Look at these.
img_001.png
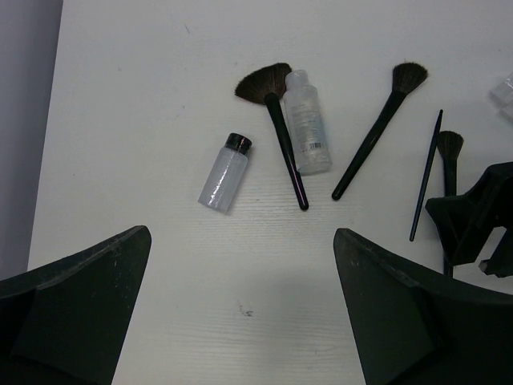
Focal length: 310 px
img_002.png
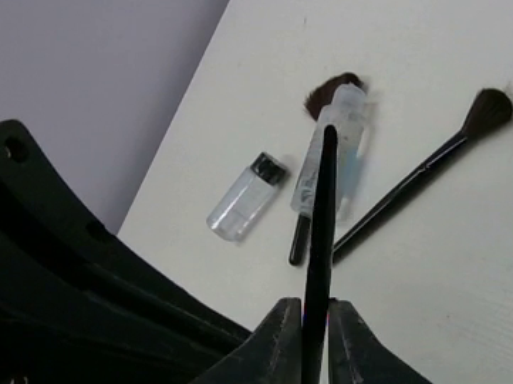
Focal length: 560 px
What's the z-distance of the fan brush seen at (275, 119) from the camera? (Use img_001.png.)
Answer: 37.9 centimeters, roughly.
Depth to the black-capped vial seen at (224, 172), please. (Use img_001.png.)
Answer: The camera is 35.3 centimeters from the black-capped vial seen at (224, 172).
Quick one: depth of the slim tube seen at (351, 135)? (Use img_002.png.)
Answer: Estimated at 47.4 centimeters.
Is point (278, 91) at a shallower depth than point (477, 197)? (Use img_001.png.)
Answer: No
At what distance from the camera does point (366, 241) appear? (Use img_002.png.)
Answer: 44.0 centimeters or so.
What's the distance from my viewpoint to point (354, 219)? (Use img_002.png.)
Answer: 45.9 centimeters, roughly.
